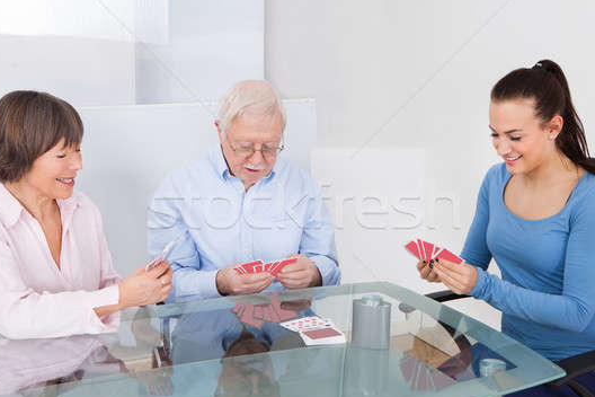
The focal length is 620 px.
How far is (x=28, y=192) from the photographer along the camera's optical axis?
6.18 ft

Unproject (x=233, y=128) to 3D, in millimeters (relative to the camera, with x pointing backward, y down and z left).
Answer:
(-2157, -246, 222)

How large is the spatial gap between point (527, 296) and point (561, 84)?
0.64 m

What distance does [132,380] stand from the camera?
4.29 ft

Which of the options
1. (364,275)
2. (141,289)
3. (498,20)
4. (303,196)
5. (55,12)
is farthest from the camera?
(364,275)

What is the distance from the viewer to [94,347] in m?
1.49

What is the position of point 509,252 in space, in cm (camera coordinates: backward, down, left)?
(-193, 17, -67)

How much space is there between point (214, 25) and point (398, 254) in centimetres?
189

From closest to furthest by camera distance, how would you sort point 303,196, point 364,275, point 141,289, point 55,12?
point 141,289
point 303,196
point 55,12
point 364,275

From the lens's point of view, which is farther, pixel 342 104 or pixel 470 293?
pixel 342 104

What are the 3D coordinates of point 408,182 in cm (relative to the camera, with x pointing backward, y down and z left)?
(-373, -10, -67)

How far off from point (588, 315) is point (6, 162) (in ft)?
5.61

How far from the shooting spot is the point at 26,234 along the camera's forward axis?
183 centimetres

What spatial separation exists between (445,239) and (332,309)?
5.94ft

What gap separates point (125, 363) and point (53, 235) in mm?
714

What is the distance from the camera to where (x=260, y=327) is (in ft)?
5.43

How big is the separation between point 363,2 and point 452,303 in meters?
1.90

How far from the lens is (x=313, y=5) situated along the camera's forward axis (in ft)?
13.6

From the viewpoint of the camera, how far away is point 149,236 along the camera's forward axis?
7.66 ft

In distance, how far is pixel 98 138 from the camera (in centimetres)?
285

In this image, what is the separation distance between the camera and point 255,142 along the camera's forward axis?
2.15 meters

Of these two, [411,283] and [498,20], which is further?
[411,283]

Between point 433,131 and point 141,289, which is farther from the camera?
point 433,131
